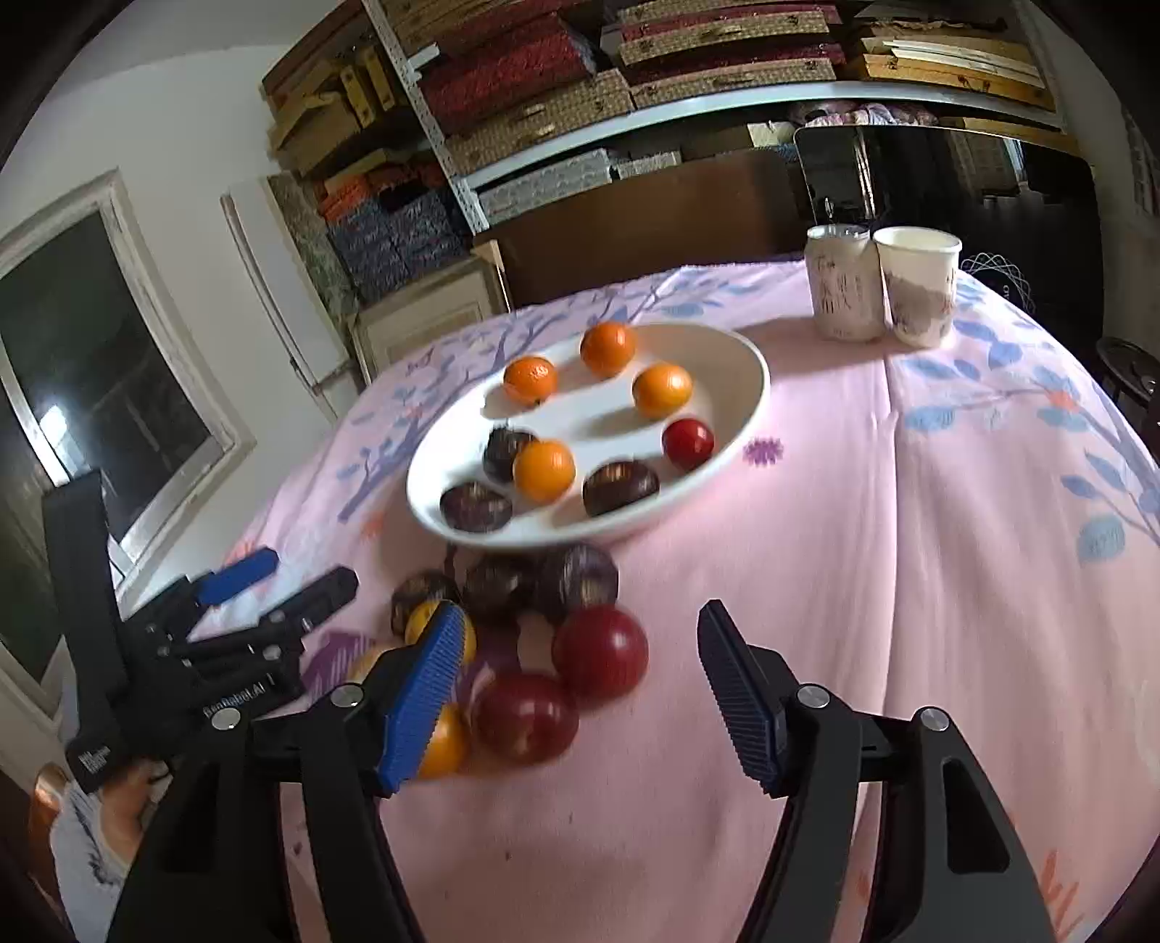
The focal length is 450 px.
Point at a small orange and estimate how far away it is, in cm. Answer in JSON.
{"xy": [545, 469], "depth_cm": 25.1}
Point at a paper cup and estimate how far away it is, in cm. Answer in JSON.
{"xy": [920, 260], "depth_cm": 21.1}
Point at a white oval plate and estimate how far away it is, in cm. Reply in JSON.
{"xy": [589, 414], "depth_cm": 33.7}
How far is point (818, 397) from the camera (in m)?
0.264
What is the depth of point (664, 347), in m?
0.353
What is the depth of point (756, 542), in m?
0.204
